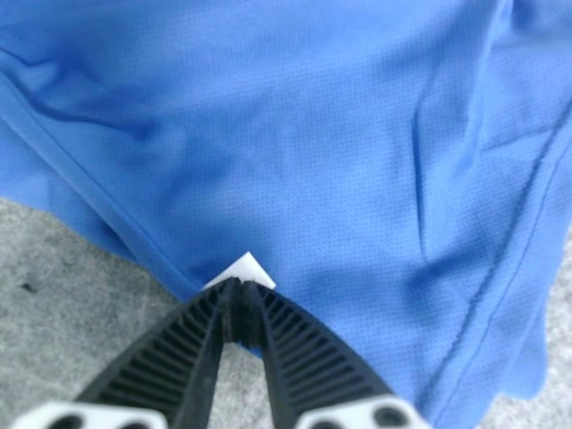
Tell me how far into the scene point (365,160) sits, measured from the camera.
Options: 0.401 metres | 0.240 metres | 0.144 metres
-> 0.144 metres
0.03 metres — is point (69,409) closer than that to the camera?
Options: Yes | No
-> No
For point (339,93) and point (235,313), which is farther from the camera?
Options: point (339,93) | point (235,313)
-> point (339,93)
